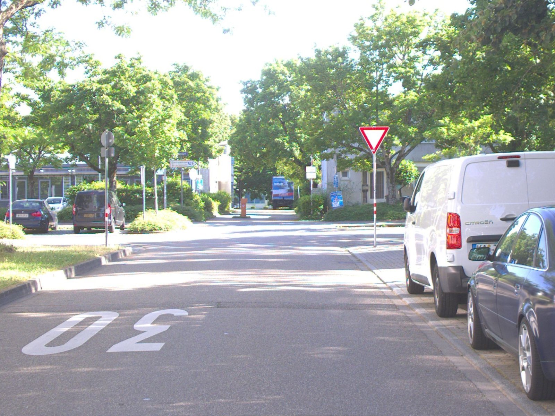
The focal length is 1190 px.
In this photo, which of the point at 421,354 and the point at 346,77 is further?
the point at 346,77

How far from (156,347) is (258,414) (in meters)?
3.60

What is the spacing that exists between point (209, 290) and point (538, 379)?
991 cm

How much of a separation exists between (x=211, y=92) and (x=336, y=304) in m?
45.5

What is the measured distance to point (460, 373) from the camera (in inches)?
403

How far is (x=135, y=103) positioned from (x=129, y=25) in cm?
2857

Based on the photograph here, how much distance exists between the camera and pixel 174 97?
59.8 m

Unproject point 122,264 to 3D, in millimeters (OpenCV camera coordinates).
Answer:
(-3289, 1186, 25234)

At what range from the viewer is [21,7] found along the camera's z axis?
24462mm

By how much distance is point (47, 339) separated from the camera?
41.2 feet

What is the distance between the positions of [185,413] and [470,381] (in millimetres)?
2702

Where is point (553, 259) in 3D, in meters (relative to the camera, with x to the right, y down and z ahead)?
(2.05, 0.38, 8.80)

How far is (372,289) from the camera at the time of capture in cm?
1872

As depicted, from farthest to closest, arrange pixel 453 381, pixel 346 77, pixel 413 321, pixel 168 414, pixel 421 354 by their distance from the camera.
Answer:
1. pixel 346 77
2. pixel 413 321
3. pixel 421 354
4. pixel 453 381
5. pixel 168 414

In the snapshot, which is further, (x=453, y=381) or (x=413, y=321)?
(x=413, y=321)

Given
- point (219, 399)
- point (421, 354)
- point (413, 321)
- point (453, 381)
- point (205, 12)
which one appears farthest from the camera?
point (205, 12)

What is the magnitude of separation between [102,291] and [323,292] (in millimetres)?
3455

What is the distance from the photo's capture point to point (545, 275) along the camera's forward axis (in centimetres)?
874

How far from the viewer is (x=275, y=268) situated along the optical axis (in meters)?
22.8

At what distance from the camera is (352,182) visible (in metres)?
69.2

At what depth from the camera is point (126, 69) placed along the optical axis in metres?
55.9

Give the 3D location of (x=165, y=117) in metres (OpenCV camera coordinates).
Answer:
(-4.76, -3.83, 50.70)

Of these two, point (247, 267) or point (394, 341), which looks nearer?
point (394, 341)
